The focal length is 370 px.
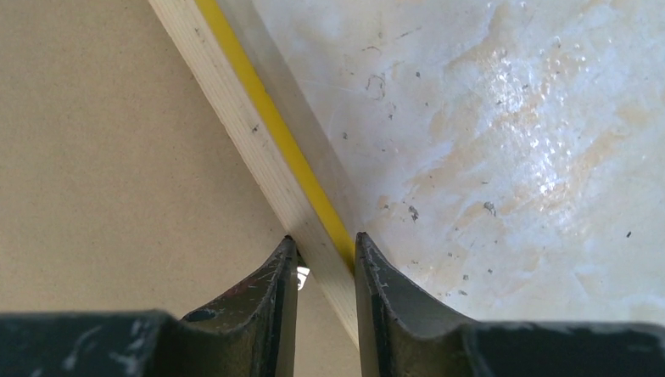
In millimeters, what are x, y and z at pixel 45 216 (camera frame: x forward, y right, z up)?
(184, -144, -14)

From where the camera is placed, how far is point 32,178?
0.179m

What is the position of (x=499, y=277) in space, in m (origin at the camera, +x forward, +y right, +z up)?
(0.151, 0.070, -0.037)

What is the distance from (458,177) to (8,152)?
20.9cm

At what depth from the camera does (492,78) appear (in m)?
0.132

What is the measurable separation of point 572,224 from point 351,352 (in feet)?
0.369

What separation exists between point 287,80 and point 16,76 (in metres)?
0.125

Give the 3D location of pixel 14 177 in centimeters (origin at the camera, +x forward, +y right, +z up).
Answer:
(18.1, -15.6, 0.5)

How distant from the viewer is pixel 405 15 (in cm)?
13.1

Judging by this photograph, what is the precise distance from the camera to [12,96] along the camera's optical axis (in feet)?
0.552

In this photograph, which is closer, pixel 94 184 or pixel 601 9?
pixel 601 9

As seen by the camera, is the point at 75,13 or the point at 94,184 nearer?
the point at 75,13

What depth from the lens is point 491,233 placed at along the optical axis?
147 millimetres

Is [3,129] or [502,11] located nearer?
[502,11]

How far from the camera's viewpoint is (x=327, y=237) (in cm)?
14.7

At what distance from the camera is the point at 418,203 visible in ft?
0.487

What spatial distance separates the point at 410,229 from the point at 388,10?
85 mm

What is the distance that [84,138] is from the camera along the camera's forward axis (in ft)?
0.551

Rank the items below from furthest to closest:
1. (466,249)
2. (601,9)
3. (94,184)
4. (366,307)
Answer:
(94,184) > (466,249) > (601,9) > (366,307)

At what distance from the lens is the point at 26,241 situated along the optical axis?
0.191 m

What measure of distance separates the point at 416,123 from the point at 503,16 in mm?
47

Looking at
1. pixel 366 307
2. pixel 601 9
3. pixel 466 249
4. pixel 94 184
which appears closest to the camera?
pixel 366 307

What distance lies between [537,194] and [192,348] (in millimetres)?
138
